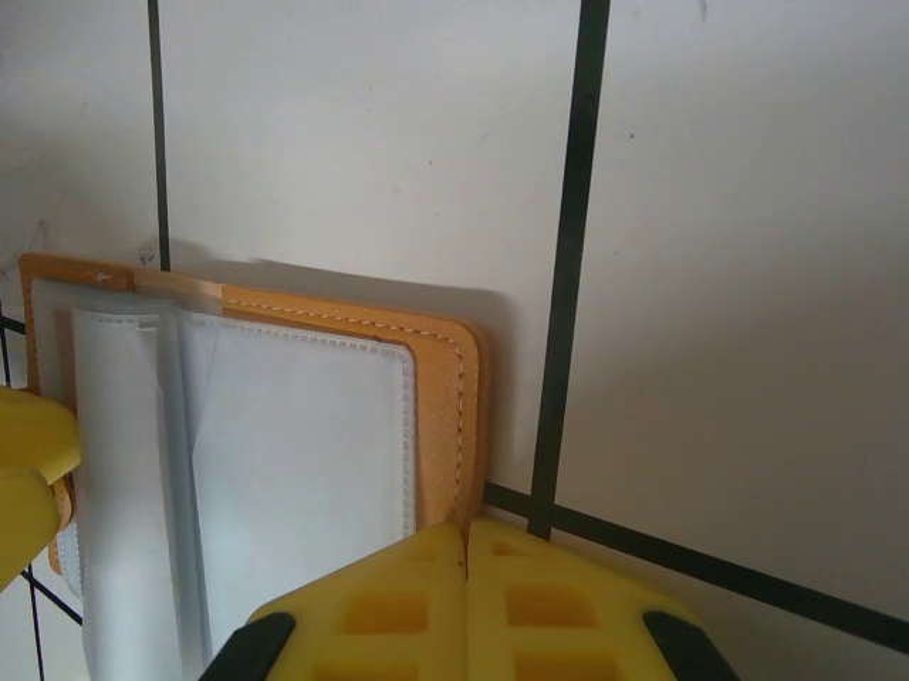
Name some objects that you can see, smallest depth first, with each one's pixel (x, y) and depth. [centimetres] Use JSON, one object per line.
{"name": "tan leather wallet", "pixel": [450, 356], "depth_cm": 8.5}
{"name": "yellow plastic object", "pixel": [40, 434], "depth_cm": 13.5}

